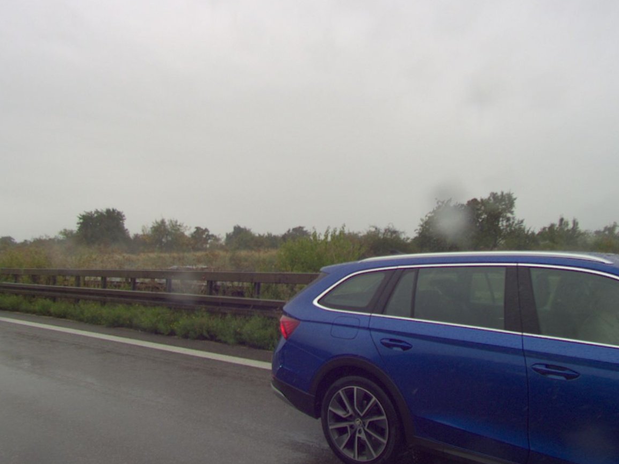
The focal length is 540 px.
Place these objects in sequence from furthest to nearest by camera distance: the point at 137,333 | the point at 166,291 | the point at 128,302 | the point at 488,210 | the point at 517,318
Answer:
the point at 488,210, the point at 166,291, the point at 128,302, the point at 137,333, the point at 517,318

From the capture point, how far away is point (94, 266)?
1529 cm

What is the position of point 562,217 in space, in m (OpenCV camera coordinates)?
(28.71, -1.57, 62.47)

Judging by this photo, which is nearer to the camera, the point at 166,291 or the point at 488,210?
the point at 166,291

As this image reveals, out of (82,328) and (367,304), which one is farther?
(82,328)

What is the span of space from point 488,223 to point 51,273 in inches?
2476

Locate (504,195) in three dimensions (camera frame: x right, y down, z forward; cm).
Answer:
(2538, -456, 7149)

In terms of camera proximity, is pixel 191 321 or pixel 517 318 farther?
pixel 191 321

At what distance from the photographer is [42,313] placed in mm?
13517

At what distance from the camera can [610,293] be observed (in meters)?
2.88

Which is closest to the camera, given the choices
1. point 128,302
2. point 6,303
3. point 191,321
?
point 191,321

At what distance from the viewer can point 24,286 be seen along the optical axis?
48.7 feet

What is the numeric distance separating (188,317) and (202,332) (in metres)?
0.84

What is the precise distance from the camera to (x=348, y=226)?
11.2m

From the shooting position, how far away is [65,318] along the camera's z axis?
12984mm

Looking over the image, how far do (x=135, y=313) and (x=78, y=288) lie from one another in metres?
5.31

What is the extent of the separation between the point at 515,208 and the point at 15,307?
64197mm

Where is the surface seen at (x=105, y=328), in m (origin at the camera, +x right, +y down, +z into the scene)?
(-4.49, 2.07, 11.53)

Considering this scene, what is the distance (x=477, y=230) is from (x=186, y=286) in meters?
65.8

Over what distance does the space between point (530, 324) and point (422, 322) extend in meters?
1.17

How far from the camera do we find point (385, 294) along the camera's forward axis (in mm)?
4147

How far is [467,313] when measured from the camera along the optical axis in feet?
11.0

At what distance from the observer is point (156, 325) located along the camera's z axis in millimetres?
10155
